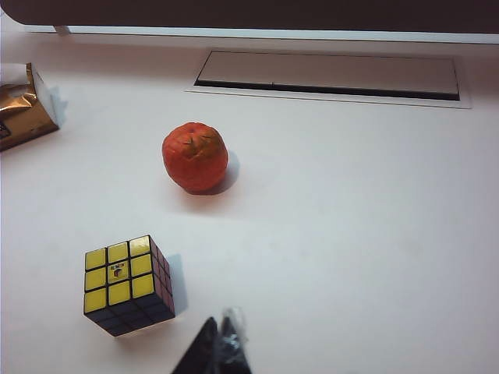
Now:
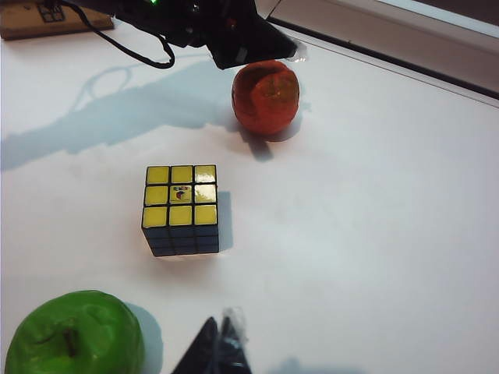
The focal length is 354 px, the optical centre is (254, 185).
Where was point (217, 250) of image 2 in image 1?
[172, 315]
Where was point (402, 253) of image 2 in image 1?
[352, 271]
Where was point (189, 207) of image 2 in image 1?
[127, 282]
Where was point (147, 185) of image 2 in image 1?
[86, 270]
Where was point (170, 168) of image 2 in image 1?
[106, 249]
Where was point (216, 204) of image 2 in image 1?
[154, 272]
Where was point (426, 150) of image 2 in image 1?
[359, 165]
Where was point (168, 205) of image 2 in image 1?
[106, 285]
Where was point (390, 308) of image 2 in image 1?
[349, 330]
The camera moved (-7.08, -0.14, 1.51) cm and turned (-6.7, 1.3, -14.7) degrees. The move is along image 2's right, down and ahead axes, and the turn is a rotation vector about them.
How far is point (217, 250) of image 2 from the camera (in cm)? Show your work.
Same point in image 1: (172, 315)
Lens distortion: small
With the camera's turn undone = (172, 315) rotated by (6.7, -1.3, 14.7) degrees = (142, 246)
Disparity in x = 142 - 217 = -75 px
Pixels from centre = 142 - 254 = -112 px
Depth = (focal length × move right - pixels from centre × move ahead) / disparity = (354 × (-7.08) - (-112) × 1.51) / (-75) = (-2506.32 - (-169.12)) / (-75) = -2337.2 / (-75) = 31.2 cm
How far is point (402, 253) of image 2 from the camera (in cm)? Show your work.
Same point in image 1: (352, 271)
Lens distortion: small
With the camera's turn undone = (352, 271) rotated by (6.7, -1.3, 14.7) degrees = (322, 248)
Disparity in x = 322 - 402 = -80 px
Pixels from centre = 322 - 254 = 68 px
Depth = (focal length × move right - pixels from centre × move ahead) / disparity = (354 × (-7.08) - 68 × 1.51) / (-80) = (-2506.32 - 102.68) / (-80) = -2609 / (-80) = 32.6 cm
